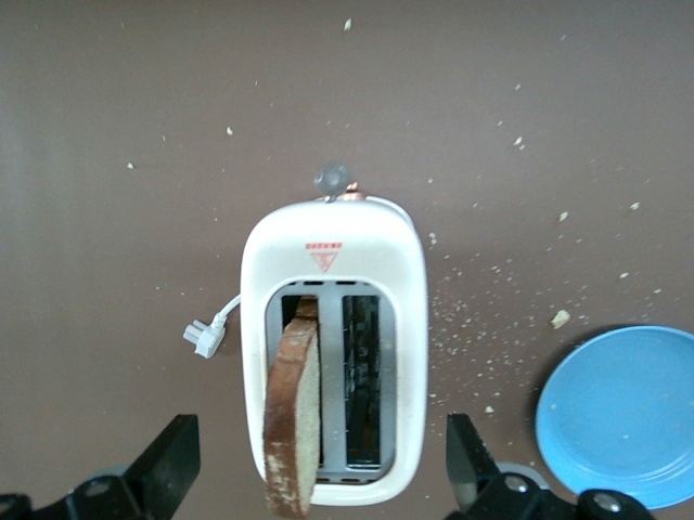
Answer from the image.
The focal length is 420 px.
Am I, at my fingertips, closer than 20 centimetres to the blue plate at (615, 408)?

nope

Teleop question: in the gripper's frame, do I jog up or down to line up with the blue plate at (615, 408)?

down

